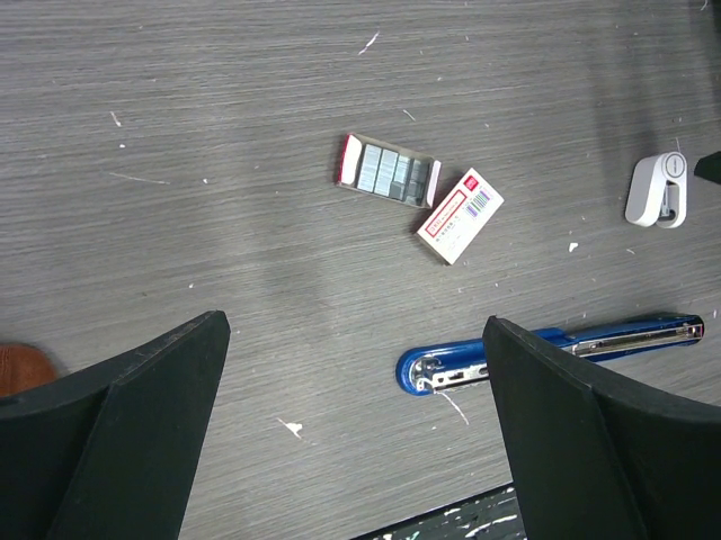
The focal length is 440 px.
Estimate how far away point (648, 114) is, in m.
0.40
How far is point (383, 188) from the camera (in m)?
0.33
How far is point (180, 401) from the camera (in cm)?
11.1
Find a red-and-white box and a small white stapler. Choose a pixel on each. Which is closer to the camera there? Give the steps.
Red-and-white box: at (459, 218), depth ≈ 33.7 cm
Small white stapler: at (657, 197), depth ≈ 38.1 cm
Compare the depths: 33.7 < 38.1
Closer: red-and-white box
